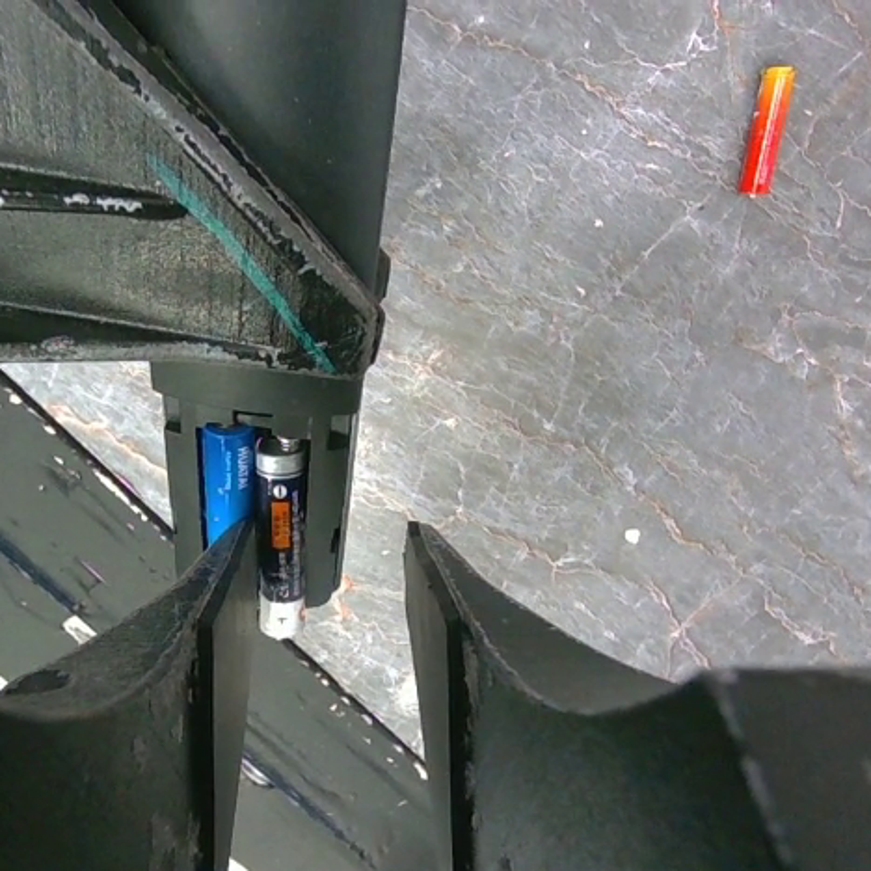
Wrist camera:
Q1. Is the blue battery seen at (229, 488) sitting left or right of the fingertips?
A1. left

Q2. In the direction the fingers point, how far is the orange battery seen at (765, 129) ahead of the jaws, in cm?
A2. 17.2 cm

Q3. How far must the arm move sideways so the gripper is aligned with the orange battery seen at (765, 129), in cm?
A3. right by 15.9 cm

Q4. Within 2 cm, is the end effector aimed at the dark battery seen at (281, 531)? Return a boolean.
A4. true

